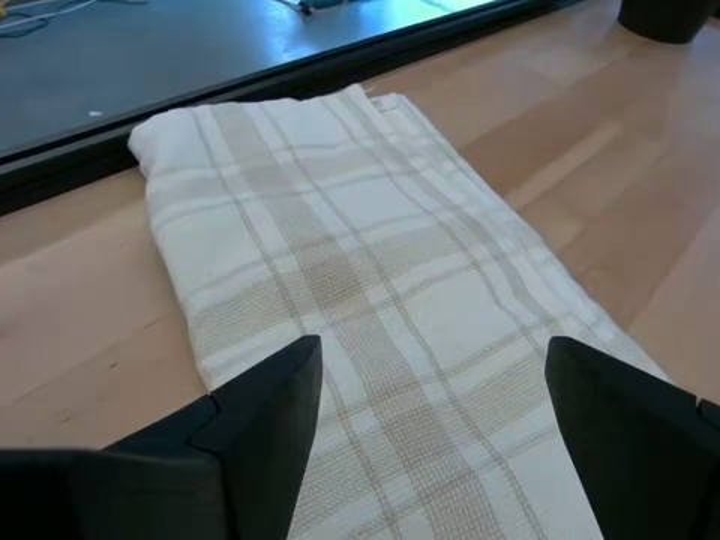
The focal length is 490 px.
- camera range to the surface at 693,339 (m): 0.225
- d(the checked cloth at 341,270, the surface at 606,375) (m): 0.157
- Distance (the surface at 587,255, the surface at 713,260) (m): 0.079
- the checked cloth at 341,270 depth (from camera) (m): 0.227
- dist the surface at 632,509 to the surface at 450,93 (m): 0.346
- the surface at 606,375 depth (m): 0.080
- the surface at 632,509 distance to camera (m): 0.072
